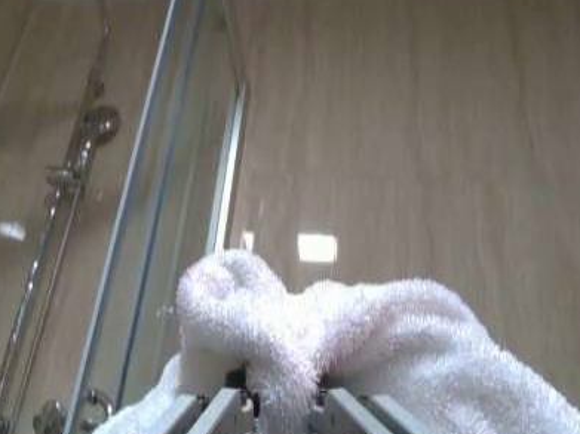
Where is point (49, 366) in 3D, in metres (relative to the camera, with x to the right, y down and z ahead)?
(-0.625, 0.292, 1.194)

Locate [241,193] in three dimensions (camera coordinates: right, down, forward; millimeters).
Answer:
(-143, -51, 1364)

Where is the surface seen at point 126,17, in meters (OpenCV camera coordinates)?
(-0.578, -0.530, 1.659)

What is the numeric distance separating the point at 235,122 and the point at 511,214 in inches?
30.52

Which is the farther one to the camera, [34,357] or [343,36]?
[343,36]

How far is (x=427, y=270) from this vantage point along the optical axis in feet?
4.121

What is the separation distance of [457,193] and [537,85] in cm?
37.7

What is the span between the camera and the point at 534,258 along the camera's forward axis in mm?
1253

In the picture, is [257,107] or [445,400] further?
[257,107]

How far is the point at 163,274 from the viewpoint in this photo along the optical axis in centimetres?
96.8

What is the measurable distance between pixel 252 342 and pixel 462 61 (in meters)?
1.456

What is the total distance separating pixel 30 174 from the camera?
1424 millimetres

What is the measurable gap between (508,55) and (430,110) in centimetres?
28.4

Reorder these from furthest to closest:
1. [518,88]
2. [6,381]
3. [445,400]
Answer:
[518,88] → [6,381] → [445,400]

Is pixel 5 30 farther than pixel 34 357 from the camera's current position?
Yes

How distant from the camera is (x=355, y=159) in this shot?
4.558ft

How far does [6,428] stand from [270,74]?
1.047m

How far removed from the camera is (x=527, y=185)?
1331 millimetres

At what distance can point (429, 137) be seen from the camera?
140.7 centimetres

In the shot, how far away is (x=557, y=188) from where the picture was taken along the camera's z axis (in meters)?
1.324

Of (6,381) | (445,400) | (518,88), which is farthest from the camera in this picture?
(518,88)

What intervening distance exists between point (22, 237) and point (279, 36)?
923 millimetres

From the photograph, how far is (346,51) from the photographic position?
154.3 cm
